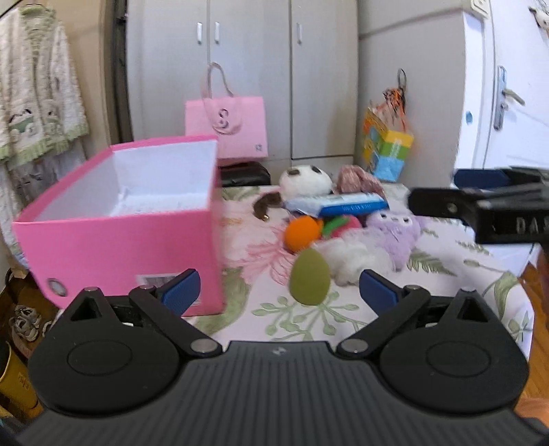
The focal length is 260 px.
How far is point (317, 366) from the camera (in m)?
0.053
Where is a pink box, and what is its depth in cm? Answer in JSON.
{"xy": [136, 215], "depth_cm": 15.5}
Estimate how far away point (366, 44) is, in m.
0.985
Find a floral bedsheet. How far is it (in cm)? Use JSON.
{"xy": [446, 262], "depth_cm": 27.5}
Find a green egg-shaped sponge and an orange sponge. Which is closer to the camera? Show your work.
Green egg-shaped sponge: at (309, 276), depth ~ 22.6 cm
Orange sponge: at (304, 230), depth ~ 28.6 cm
Depths: 22.6 < 28.6
Closer to the camera: green egg-shaped sponge
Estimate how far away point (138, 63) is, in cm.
79.0
